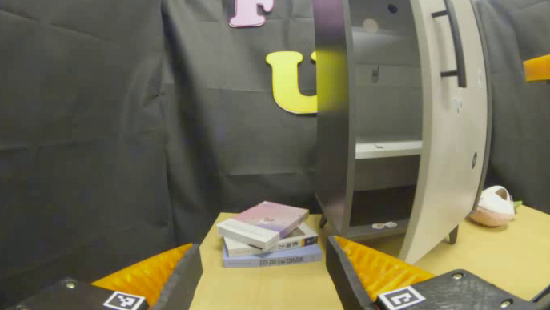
[request] How far do you reckon the tall cabinet located at (334, 82) is from the point at (419, 94) (m)?
[reply] 0.447 m
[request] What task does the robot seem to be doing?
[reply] Possibly putting books in a cabinet
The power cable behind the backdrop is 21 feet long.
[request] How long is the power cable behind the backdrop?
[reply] The power cable is 21 feet long.
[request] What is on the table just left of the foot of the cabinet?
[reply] A stack of books
[request] How far into the scene is the tall cabinet located at (334, 82), counting from the camera (m)?
[reply] 0.594 m
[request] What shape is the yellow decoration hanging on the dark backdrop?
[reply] It is shaped like the letter U.
